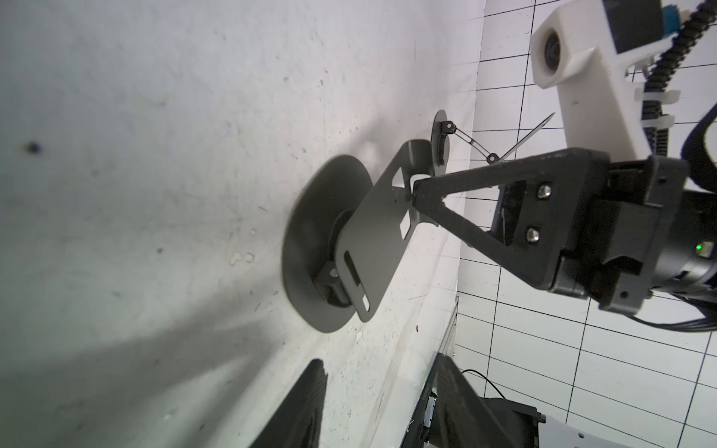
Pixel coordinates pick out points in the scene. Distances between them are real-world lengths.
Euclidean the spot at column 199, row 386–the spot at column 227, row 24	9 cm
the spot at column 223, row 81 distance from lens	7 cm
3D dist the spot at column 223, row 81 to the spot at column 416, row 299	27 cm
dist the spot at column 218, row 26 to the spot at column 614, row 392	78 cm
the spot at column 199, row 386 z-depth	7 cm
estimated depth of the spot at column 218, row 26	6 cm
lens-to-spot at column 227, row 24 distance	7 cm
